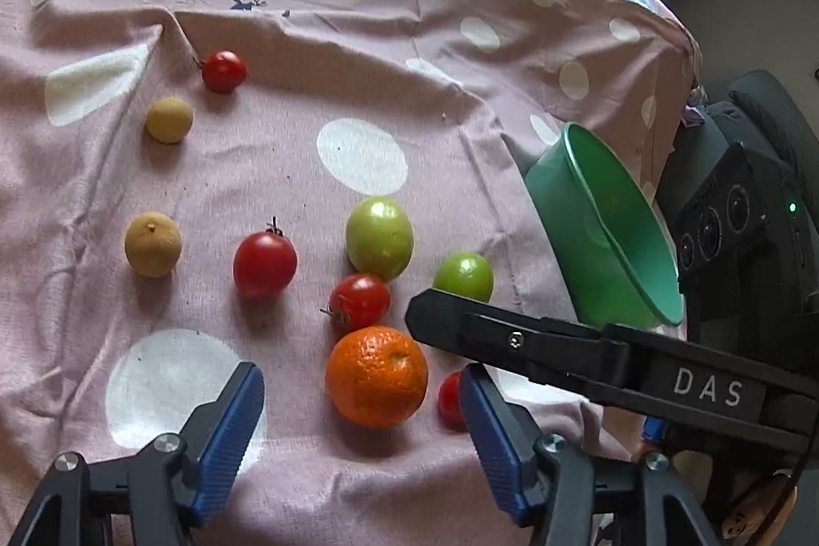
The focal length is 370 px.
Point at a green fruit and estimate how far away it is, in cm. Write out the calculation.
Location: (377, 227)
Endpoints: (379, 197), (379, 277)
Size in the image = 277 − 197 = 80 px
True size ≈ 4.2 cm
Distance from the camera = focal length × true size / size in the image = 370 × 4.2 / 80 = 19.4 cm
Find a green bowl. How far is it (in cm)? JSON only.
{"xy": [616, 263], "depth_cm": 20.7}
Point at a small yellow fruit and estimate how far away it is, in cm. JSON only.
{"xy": [152, 243], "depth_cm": 13.0}
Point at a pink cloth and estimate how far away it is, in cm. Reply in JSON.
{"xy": [407, 52], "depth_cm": 35.4}
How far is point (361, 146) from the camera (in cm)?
24.8
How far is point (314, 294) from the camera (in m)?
0.18
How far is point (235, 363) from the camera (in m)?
0.15
